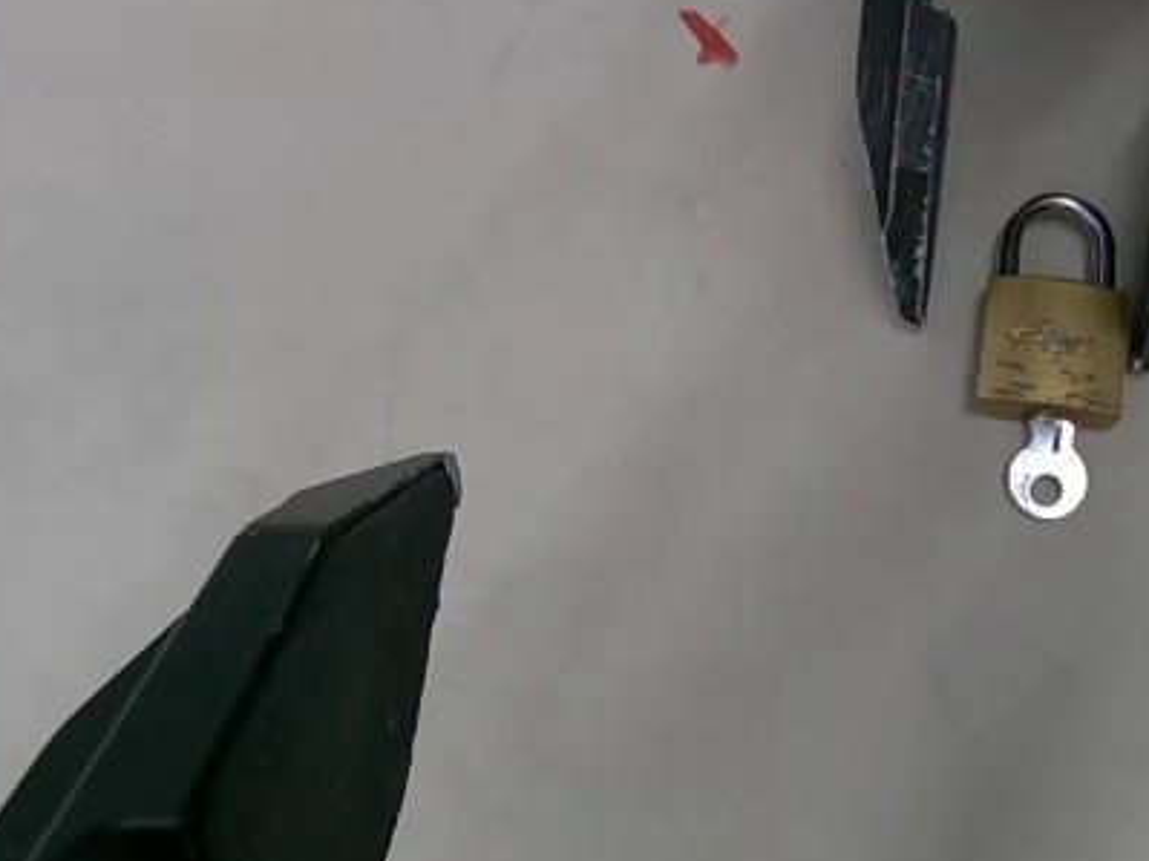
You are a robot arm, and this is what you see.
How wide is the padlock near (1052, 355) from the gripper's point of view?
23 mm or so.

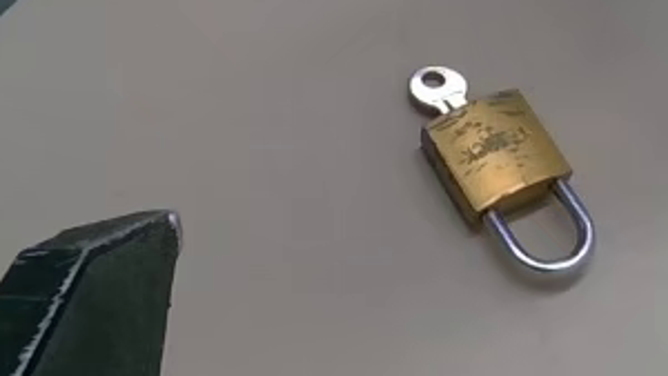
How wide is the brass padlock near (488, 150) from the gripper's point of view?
23 mm or so.

